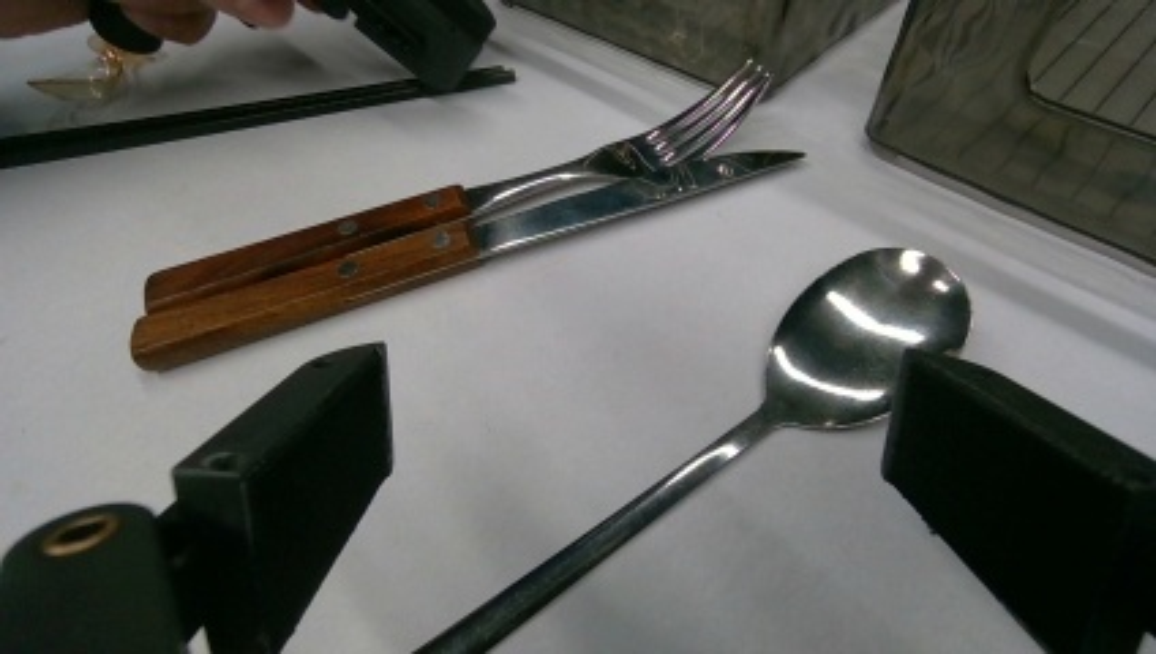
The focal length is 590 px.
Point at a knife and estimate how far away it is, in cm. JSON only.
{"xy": [203, 325], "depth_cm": 15.9}
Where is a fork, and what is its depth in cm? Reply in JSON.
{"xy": [685, 140], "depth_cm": 19.4}
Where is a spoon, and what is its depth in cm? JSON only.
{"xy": [884, 306], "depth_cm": 13.3}
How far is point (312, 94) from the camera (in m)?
0.245
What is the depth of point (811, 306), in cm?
14.1
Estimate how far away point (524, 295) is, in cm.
16.8
